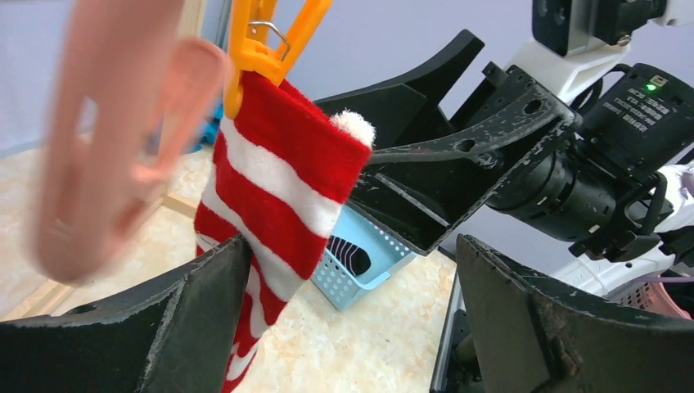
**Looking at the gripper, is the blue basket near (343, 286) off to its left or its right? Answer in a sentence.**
With respect to the fingers, the blue basket near (343, 286) is located on the left.

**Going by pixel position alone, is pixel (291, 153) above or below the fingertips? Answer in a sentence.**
In the photo, pixel (291, 153) is above the fingertips.

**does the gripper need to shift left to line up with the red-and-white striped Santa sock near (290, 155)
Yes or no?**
Yes.

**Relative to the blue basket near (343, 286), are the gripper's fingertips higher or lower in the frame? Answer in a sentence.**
In the frame, the gripper's fingertips appear higher than the blue basket near (343, 286).

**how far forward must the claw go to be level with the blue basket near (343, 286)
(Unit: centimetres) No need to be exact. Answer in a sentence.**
For the fingertips to be even with the blue basket near (343, 286), the arm must advance 16 centimetres.

